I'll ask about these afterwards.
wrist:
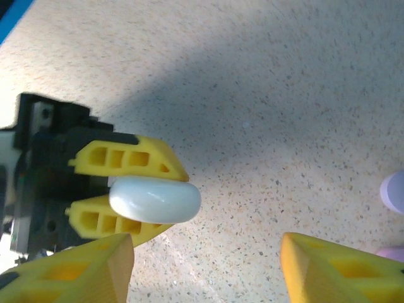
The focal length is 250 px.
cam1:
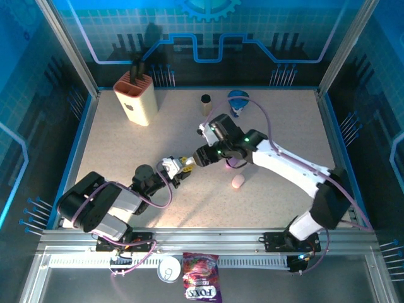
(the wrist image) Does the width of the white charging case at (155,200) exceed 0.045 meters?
no

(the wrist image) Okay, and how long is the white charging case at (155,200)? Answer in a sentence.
I make the white charging case at (155,200) about 0.048 meters.

